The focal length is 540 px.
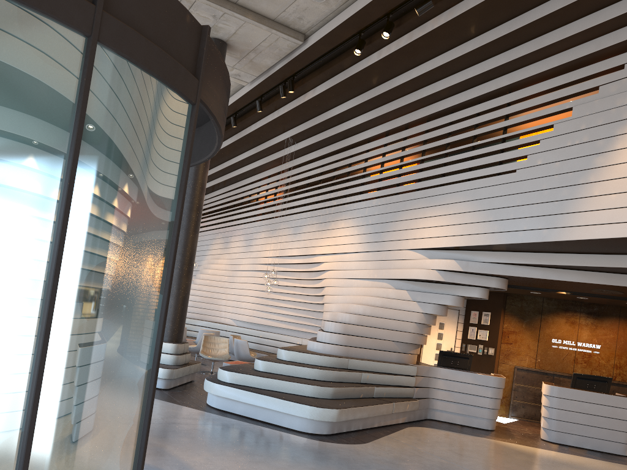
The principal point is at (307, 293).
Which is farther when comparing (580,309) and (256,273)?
(256,273)

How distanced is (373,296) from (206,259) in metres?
9.87

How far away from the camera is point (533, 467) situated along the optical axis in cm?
669

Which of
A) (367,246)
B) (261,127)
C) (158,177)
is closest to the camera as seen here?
(158,177)

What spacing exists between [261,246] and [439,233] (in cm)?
685

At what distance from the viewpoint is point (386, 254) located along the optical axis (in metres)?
10.0

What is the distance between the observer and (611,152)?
21.3 ft

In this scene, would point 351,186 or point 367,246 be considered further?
point 351,186

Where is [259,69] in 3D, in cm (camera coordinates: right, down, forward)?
(-91, -428, 1031)

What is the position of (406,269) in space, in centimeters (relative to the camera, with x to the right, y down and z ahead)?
(171, -41, 928)

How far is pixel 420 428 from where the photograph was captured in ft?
27.3

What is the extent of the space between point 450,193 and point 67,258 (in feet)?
25.0

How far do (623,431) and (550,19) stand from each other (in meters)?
6.14

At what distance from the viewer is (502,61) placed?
7.67 metres

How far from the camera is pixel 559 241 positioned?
23.0ft

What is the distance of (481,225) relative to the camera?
811 centimetres

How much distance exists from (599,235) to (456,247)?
94.5 inches

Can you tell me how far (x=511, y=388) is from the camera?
1101 centimetres

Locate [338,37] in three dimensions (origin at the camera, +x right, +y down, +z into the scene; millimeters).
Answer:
(497, -4090, 8629)

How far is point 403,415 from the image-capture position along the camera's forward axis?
28.0ft

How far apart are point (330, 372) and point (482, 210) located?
334 centimetres

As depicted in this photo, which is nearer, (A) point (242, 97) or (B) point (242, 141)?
(A) point (242, 97)

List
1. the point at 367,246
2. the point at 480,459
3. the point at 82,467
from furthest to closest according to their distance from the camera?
the point at 367,246 > the point at 480,459 > the point at 82,467
